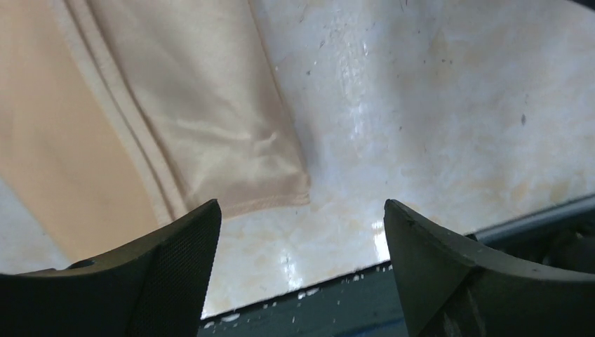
Check: the surface at (312,154) nearer than 9 centimetres to camera? no
What is the depth value of the surface at (571,241)? about 24.2 centimetres
how far away is the surface at (414,199) from the camera in this shot about 22.5 centimetres
Depth of the surface at (146,146) from the viewer? about 17.9 centimetres
What is the depth value of the surface at (292,178)? about 20.3 centimetres
